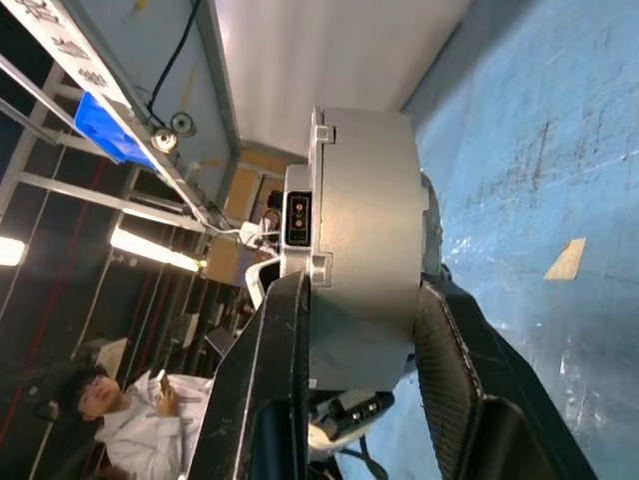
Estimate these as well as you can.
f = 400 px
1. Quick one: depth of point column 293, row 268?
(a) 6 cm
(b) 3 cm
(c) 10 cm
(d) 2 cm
(c)
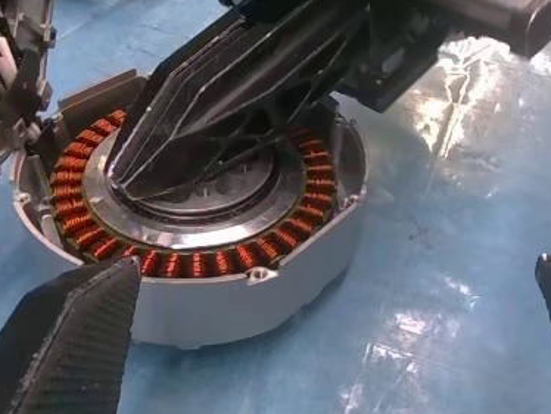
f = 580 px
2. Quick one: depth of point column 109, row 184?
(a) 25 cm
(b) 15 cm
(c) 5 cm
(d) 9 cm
(b)
